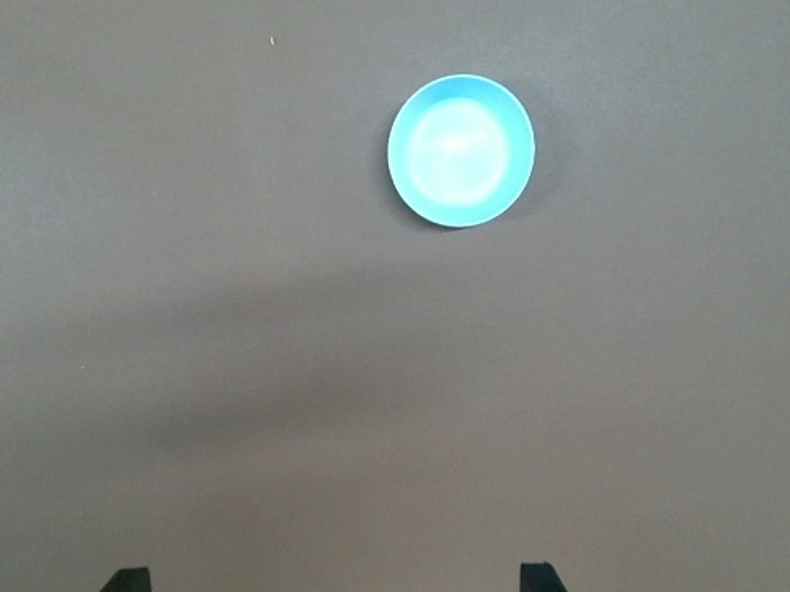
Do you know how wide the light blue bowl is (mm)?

122 mm.

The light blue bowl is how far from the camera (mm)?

538 mm.

